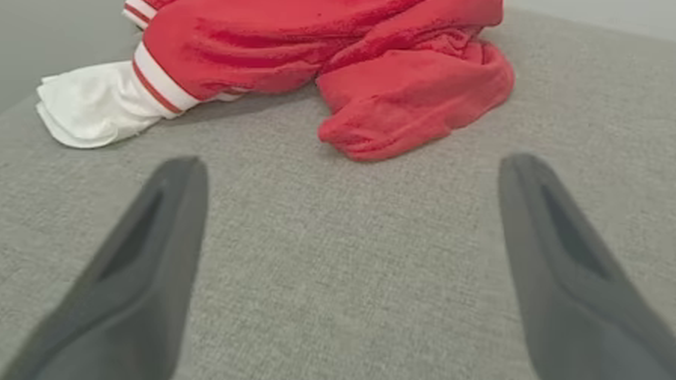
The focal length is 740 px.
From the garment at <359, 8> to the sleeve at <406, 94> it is 7 cm.
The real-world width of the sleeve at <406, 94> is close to 5 cm.
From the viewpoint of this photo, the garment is 39 cm away.
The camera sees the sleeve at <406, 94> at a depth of 35 cm.
